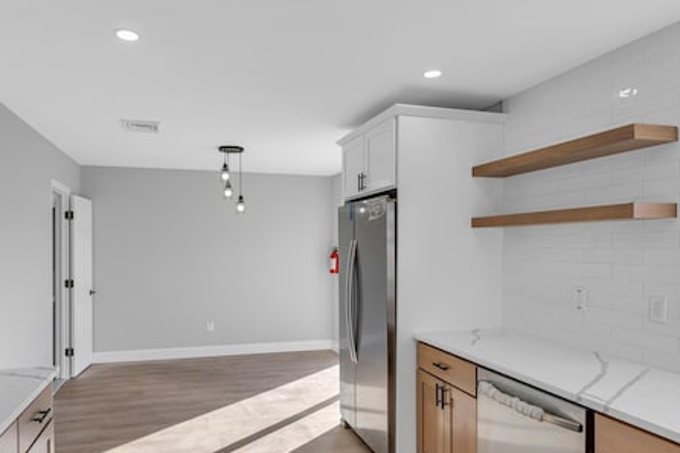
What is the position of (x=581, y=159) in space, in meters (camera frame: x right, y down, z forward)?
(1.29, -0.36, 2.57)

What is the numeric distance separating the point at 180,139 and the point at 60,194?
5.08ft

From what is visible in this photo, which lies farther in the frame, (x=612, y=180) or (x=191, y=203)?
(x=191, y=203)

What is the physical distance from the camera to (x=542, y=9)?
2010 mm

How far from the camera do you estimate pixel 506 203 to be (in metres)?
3.18

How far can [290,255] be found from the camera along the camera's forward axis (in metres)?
6.13

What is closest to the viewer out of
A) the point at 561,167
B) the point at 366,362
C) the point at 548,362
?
the point at 548,362

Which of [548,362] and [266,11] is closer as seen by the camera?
[266,11]

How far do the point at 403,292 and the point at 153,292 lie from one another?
3844 millimetres

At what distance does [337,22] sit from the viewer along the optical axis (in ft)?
6.63

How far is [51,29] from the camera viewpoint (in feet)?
6.33

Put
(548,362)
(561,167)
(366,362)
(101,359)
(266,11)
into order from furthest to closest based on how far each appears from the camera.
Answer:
(101,359), (366,362), (561,167), (548,362), (266,11)

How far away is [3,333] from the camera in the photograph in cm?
283

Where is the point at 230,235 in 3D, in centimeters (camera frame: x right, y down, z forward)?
(-147, 13, 589)

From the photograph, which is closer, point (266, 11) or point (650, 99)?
point (266, 11)

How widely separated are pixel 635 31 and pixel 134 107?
2.96 m

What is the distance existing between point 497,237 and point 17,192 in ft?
11.5

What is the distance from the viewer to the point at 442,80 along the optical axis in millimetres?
2797

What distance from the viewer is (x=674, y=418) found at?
157cm

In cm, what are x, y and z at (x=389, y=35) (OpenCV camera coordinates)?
(22, -90, 218)

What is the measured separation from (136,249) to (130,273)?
1.04ft

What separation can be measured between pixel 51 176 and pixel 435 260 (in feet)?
11.6

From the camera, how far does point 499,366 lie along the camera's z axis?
2216 mm
